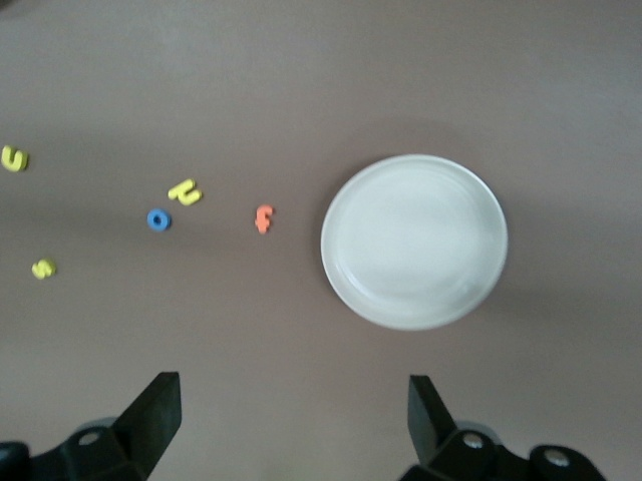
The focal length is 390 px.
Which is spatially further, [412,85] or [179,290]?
[179,290]

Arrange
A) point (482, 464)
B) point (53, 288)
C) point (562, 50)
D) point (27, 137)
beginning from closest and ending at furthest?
point (482, 464), point (562, 50), point (27, 137), point (53, 288)

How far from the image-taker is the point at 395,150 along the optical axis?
416mm

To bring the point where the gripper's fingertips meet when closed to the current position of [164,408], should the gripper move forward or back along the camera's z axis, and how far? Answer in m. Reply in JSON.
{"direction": "back", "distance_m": 0.029}

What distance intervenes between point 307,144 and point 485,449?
14.36 inches

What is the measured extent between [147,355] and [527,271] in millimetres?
498

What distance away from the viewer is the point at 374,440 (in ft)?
1.759

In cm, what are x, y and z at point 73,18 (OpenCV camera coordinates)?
(-26.3, -23.6, 40.5)

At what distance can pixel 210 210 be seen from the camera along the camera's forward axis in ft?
1.499

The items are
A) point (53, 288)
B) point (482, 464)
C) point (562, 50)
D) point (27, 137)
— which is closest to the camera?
point (482, 464)

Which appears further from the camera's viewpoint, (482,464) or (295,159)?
(295,159)

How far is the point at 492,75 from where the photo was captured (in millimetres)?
384

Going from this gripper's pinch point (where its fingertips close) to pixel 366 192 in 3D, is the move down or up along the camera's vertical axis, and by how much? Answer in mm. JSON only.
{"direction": "up", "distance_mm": 113}

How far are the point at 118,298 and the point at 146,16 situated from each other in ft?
1.106

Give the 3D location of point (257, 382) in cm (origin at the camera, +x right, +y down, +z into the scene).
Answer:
(-9.0, 19.1, 52.6)

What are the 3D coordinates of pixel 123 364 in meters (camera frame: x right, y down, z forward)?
(-0.279, 0.171, 0.539)

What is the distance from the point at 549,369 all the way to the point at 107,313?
573 millimetres

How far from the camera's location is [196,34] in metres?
0.398

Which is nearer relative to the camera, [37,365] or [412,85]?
[412,85]

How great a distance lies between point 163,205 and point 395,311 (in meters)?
0.304

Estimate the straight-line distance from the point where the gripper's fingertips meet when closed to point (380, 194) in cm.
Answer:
29.4

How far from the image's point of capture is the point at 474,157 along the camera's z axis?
0.410m

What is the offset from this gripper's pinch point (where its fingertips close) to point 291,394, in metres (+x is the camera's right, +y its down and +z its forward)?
(-0.033, 0.148, 0.363)

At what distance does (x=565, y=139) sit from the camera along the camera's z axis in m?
0.396

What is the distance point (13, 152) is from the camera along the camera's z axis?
0.453 metres

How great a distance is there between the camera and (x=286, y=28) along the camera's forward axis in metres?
0.389

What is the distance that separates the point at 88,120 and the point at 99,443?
43.7cm
